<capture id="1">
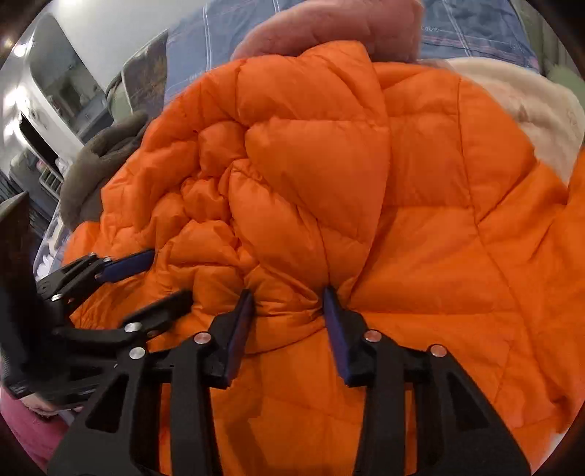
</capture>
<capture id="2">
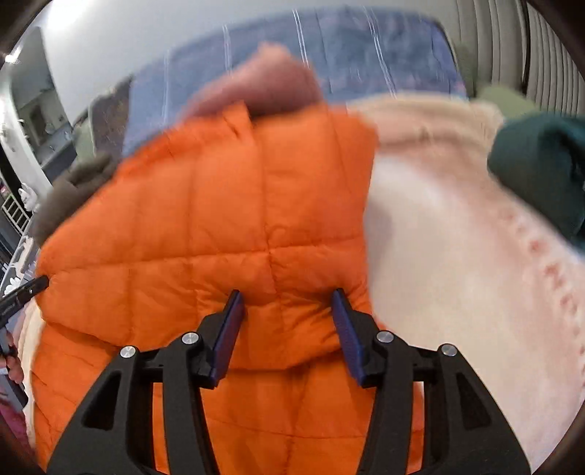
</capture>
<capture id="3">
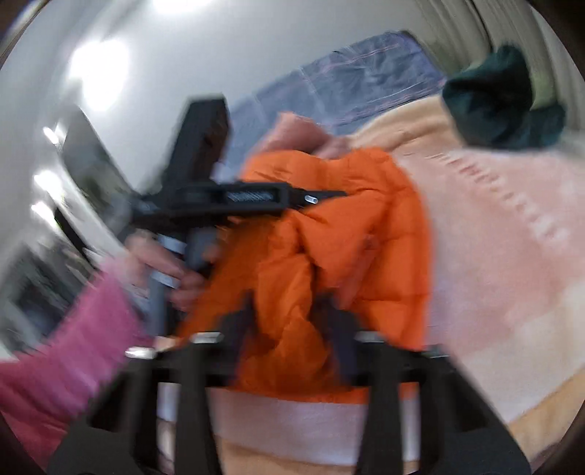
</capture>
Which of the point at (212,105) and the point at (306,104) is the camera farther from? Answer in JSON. {"result": "point at (306,104)"}
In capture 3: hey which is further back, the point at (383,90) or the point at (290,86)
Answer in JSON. {"result": "point at (290,86)"}
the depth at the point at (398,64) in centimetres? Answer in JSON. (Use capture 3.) {"result_cm": 75.3}
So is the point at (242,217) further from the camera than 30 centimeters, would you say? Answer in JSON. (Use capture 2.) {"result": false}
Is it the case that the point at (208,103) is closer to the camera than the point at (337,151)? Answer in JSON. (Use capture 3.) {"result": true}
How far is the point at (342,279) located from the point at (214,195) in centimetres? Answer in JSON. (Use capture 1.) {"result_cm": 9.7}
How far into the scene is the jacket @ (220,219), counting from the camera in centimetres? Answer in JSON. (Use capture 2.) {"result_cm": 12.6}
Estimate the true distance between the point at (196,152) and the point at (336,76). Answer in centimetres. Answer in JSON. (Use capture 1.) {"result_cm": 11.4}
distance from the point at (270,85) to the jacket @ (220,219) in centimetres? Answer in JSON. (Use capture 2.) {"result_cm": 20.4}
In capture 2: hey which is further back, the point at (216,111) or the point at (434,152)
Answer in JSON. {"result": "point at (434,152)"}
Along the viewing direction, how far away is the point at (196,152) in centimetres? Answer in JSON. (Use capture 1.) {"result_cm": 15.2}
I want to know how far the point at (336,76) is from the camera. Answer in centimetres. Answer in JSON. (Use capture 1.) {"result_cm": 9.9}
